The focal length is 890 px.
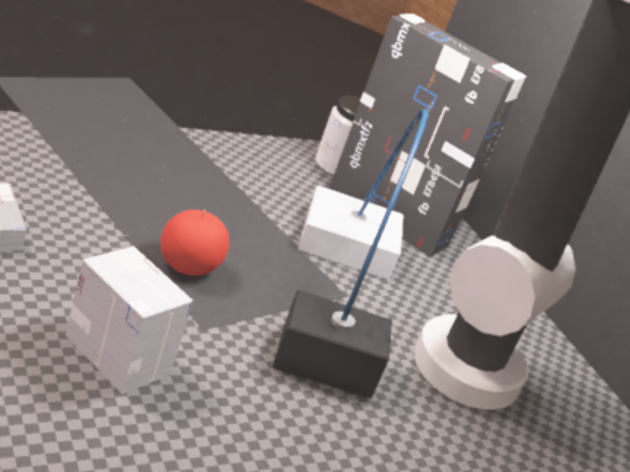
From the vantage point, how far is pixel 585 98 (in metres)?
0.84

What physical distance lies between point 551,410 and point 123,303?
1.692 feet

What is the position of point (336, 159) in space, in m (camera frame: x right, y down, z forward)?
(0.032, -0.115, 1.350)

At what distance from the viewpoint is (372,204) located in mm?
1233

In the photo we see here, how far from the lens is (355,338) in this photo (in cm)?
93.8

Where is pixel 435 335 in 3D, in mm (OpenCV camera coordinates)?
(139, 116, 1030)

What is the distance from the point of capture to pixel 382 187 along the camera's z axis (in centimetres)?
126.6

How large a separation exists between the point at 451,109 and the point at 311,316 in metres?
0.38

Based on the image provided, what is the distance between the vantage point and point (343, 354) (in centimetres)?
93.1

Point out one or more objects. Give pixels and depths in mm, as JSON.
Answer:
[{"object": "box", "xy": [451, 134], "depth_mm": 1179}]

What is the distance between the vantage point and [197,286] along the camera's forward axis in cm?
103.5

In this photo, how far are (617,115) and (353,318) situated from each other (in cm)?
34.8

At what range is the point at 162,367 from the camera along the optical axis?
884 millimetres

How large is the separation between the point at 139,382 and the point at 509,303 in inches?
14.92

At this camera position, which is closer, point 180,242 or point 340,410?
point 340,410

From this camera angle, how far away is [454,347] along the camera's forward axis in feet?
3.31
